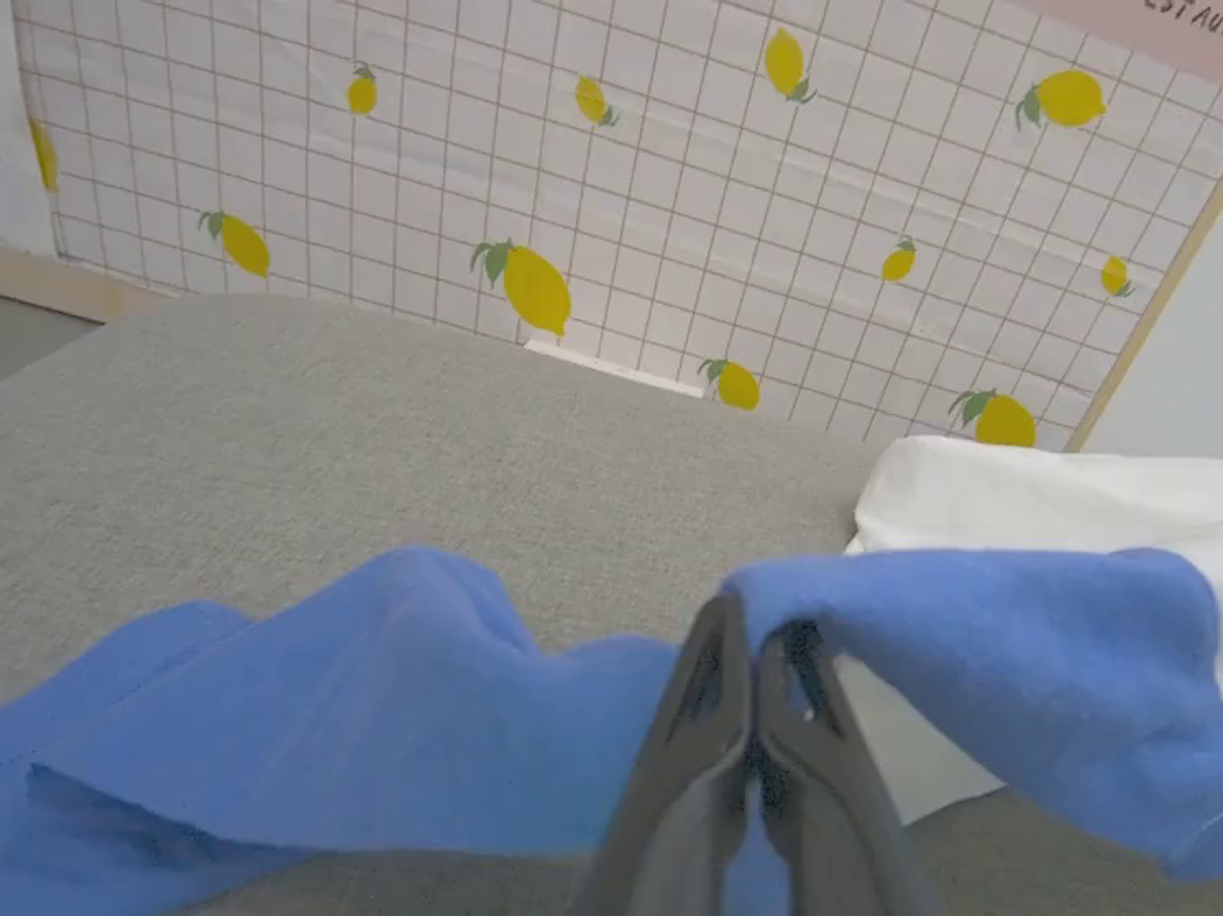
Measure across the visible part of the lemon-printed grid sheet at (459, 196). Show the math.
True span ≈ 125.8 cm
Edges: (58, 178), (1186, 231)
Span in pixels = √((1186 − 58)² + (231 − 178)²) = 1129 px
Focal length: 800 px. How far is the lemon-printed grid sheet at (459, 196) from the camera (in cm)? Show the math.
Distance from the camera = focal length × true span / span in pixels = 800 × 125.8 / 1129 = 89.1 cm
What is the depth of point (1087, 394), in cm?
96.1
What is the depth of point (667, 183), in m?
0.854
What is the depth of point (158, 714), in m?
0.192
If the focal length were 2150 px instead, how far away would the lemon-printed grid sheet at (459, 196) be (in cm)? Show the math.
Distance from the camera = focal length × true span / span in pixels = 2150 × 125.8 / 1129 = 239.6 cm
